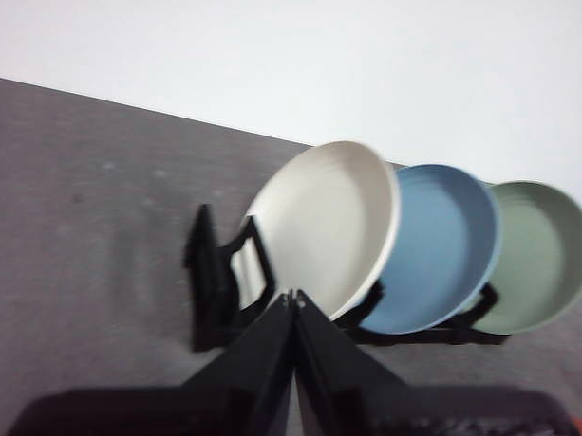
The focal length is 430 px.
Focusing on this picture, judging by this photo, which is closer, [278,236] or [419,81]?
[278,236]

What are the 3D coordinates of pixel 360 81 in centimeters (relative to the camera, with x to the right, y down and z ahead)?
(12.9, -25.5, 80.3)

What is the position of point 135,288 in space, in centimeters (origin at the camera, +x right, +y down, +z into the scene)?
(-14.8, 6.7, 41.3)

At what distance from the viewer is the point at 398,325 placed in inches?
17.02

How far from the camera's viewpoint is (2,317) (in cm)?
34.1

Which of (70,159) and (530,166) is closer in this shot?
(70,159)

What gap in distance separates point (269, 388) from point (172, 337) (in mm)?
326

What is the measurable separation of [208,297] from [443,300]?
0.224 m

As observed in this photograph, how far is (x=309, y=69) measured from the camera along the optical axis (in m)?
0.764

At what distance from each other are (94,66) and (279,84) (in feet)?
0.980

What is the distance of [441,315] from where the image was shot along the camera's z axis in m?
0.403

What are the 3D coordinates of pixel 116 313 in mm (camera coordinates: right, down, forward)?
(-154, 84, 383)

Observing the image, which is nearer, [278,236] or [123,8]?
[278,236]

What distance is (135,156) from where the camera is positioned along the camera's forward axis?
0.601 meters

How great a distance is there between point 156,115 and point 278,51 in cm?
23.2

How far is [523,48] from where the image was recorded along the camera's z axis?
84.7 centimetres

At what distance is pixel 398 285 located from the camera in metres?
0.467

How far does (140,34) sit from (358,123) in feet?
1.396

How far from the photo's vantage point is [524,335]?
59.7 centimetres

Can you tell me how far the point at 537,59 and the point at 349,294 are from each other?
0.776 metres

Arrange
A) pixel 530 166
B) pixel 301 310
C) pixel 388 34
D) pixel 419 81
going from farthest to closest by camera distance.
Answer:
pixel 530 166 → pixel 419 81 → pixel 388 34 → pixel 301 310

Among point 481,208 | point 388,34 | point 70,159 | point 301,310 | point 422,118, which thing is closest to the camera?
point 301,310

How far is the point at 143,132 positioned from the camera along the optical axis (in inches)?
26.16
